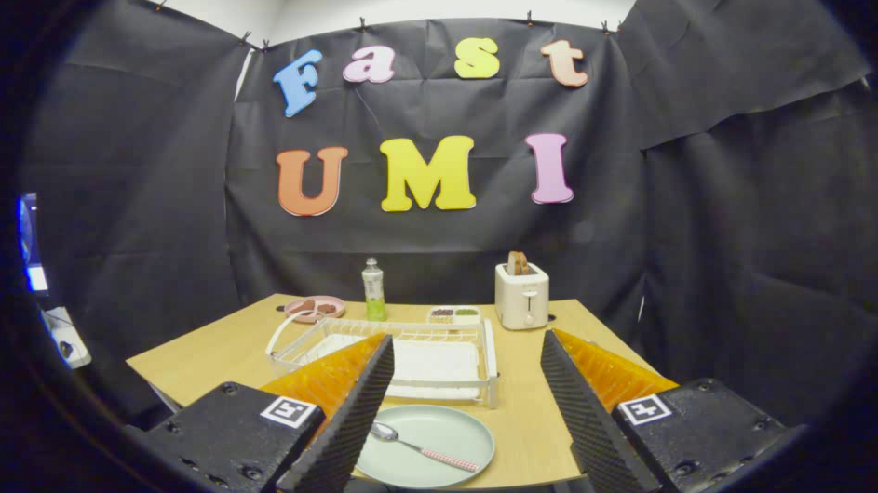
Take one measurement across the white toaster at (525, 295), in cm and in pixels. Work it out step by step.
True size ≈ 13.5 cm
Edge pixels: (496, 297), (548, 295)
Size in pixels = sqrt((548 - 496)^2 + (297 - 295)^2) = 52 px
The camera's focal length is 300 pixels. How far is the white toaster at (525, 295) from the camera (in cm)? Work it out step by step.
Depth = focal length * true size / size in pixels = 300 * 13.5 / 52 = 77.9 cm
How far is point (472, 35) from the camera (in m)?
1.09
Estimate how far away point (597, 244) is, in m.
1.08
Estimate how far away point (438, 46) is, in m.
1.08
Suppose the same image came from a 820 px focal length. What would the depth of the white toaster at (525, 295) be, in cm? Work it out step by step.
Depth = focal length * true size / size in pixels = 820 * 13.5 / 52 = 212.9 cm
